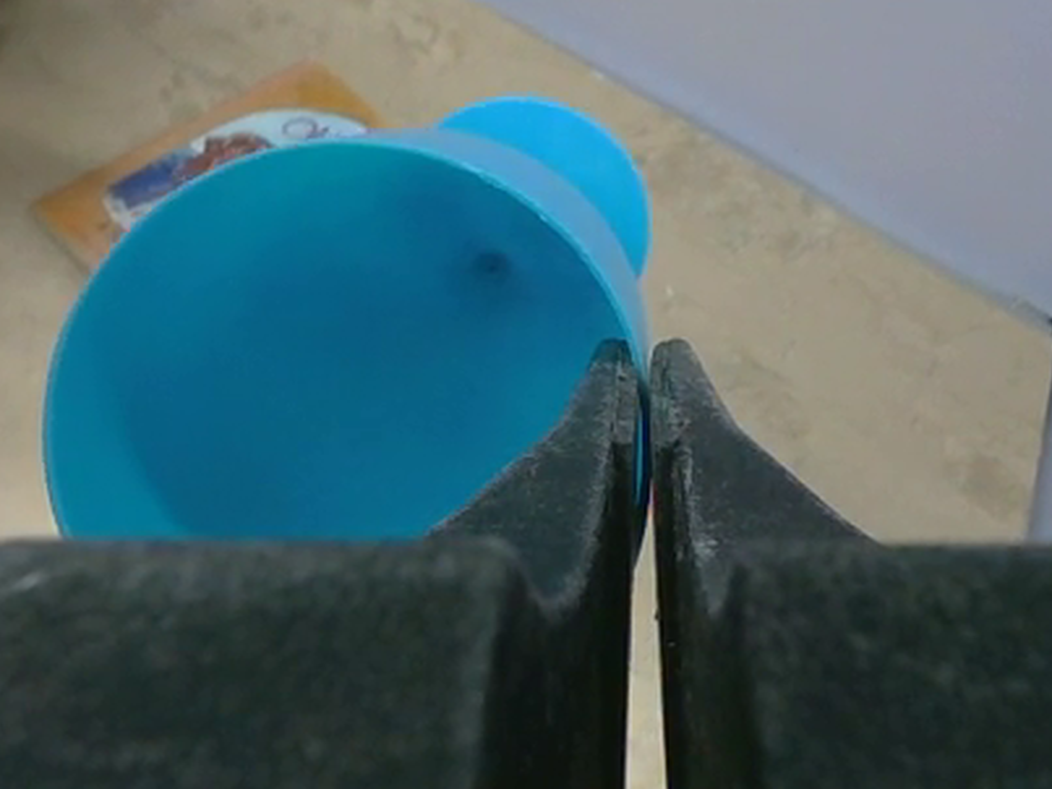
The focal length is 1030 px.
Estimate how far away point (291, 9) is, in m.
0.701
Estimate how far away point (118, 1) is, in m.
0.656
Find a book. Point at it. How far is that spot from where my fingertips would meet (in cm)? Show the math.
Where the fingertips would meet: pixel (641, 355), depth ~ 15.0 cm
Book: pixel (298, 103), depth ~ 65.6 cm
Forward = object depth - fingertip depth = 65.6 - 15.0 = 50.6 cm
Right of the fingertips ~ -22.3 cm
Down from the fingertips ~ -10.7 cm
Total distance = sqrt(forward**2 + right**2 + down**2) = sqrt(50.6**2 + (-22.3)**2 + (-10.7)**2) = 56.3 cm
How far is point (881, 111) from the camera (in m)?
0.735
